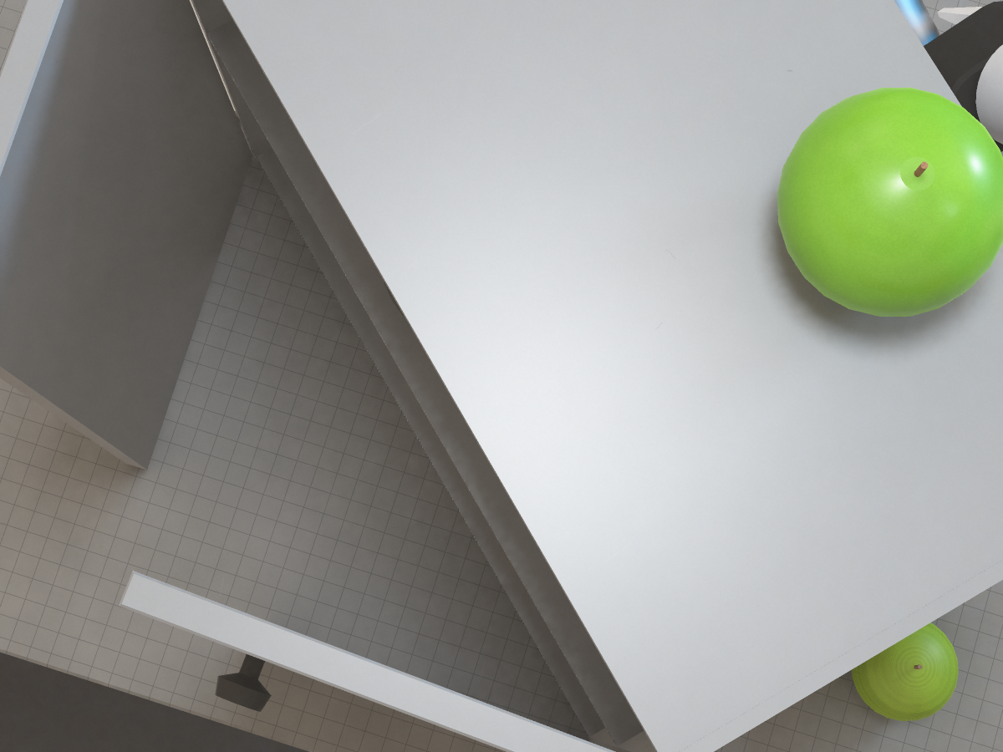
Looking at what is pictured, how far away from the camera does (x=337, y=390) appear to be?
1166 mm

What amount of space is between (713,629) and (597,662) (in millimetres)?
224

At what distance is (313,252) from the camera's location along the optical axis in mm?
1175

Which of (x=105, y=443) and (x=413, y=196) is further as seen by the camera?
(x=105, y=443)

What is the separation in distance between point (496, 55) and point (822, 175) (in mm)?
148

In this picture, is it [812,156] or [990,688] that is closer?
[812,156]

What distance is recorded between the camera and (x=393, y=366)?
1.16m

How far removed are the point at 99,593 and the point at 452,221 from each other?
516mm

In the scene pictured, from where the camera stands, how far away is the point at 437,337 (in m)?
0.71

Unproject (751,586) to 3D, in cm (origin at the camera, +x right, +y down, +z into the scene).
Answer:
(9.4, 7.9, 69.9)

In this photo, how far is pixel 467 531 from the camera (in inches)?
45.37

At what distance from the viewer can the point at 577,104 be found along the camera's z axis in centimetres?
73.0

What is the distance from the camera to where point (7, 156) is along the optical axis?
2.376ft

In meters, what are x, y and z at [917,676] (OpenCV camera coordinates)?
(0.242, 0.175, 1.084)

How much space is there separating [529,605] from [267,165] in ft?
1.06

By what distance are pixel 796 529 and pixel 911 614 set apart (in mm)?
53

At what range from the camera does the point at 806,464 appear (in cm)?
70.7

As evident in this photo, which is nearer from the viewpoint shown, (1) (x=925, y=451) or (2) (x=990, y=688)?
(1) (x=925, y=451)

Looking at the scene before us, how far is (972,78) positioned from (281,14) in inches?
15.54

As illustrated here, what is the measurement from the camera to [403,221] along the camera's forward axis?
721 mm

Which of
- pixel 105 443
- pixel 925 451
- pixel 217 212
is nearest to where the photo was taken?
pixel 925 451

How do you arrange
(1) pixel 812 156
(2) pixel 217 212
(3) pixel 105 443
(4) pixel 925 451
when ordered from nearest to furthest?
(1) pixel 812 156 < (4) pixel 925 451 < (3) pixel 105 443 < (2) pixel 217 212

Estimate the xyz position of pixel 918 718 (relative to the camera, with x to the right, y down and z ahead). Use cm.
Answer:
(24.6, 20.2, 109.9)
